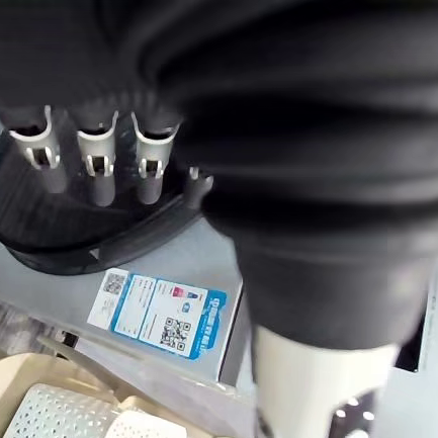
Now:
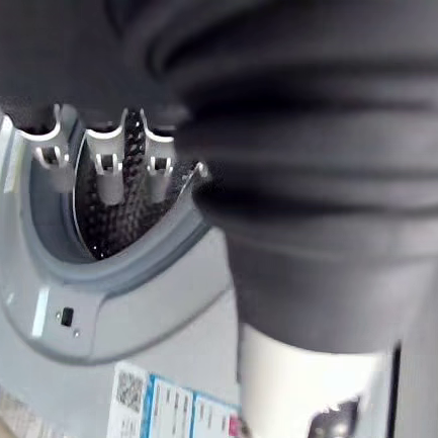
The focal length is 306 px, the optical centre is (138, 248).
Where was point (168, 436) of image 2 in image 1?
[136, 303]
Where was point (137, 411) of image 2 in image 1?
[117, 294]
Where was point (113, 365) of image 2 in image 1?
[105, 271]
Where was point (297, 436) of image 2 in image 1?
on the gripper
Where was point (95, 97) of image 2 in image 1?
on the gripper
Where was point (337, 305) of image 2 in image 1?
on the gripper
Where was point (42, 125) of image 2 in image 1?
on the gripper
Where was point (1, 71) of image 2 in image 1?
on the gripper
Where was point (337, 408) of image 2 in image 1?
on the gripper
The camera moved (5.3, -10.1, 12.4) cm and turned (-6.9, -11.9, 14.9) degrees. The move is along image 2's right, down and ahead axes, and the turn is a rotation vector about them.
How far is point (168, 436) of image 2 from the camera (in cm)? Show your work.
In image 1: (136, 303)
Lens distortion: small
Corrected for the turn = (136, 303) rotated by (6.9, 11.9, -14.9) degrees = (209, 257)
Parallax in y = 257 - 436 = -179 px
Pixels from centre = 257 - 248 = 9 px
Depth = (focal length * move down - pixels from centre * move ahead) / parallax = (306 * (-10.1) - 9 * 12.4) / (-179) = (-3090.6 - 111.6) / (-179) = -3202.2 / (-179) = 17.9 cm
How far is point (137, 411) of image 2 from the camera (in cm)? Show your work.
In image 1: (117, 294)
Lens distortion: small
Corrected for the turn = (117, 294) rotated by (6.9, 11.9, -14.9) degrees = (188, 253)
Parallax in y = 253 - 411 = -158 px
Pixels from centre = 253 - 248 = 5 px
Depth = (focal length * move down - pixels from centre * move ahead) / parallax = (306 * (-10.1) - 5 * 12.4) / (-158) = (-3090.6 - 62) / (-158) = -3152.6 / (-158) = 20.0 cm
